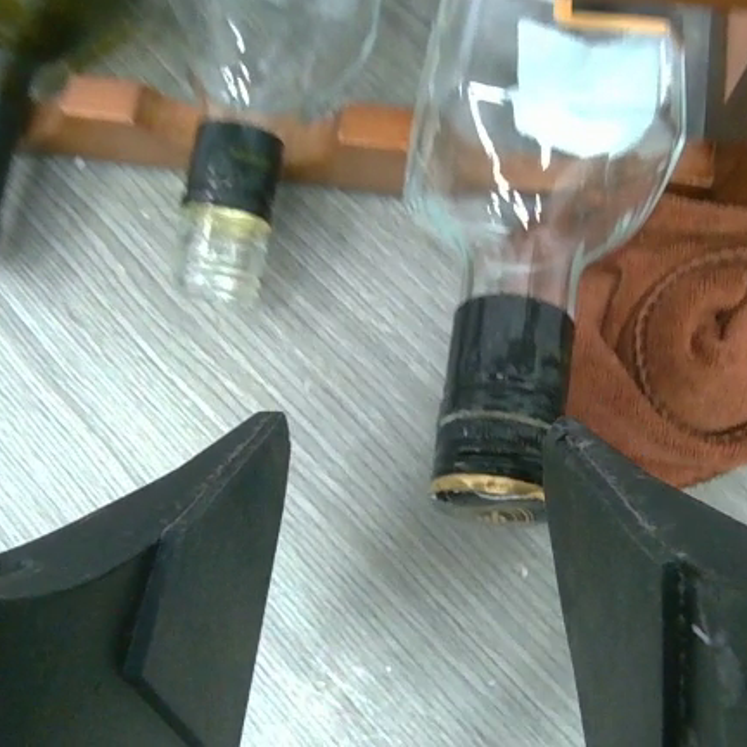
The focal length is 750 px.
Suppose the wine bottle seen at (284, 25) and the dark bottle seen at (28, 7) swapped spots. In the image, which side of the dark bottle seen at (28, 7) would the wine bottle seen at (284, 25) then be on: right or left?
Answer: left
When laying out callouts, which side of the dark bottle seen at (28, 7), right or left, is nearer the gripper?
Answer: right
